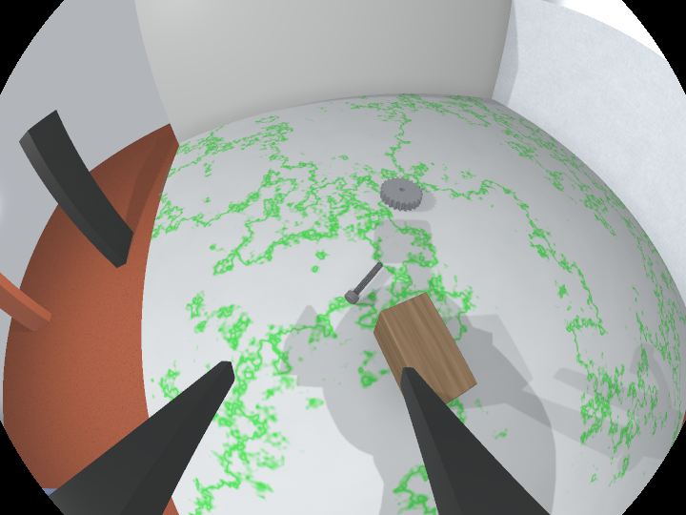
Depth reading at the bolt located at (353, 295)? A rough figure will do. approx. 186 mm
does the gear located at (401, 194) sit closer to the lens than the block located at (423, 347) does no
depth from camera for the spot at pixel (332, 42)
A rough figure will do. approx. 389 mm
What's the difference between how far the spot at pixel (133, 412) is and how far the spot at pixel (234, 88) is from the camera? A rough figure will do. approx. 267 mm
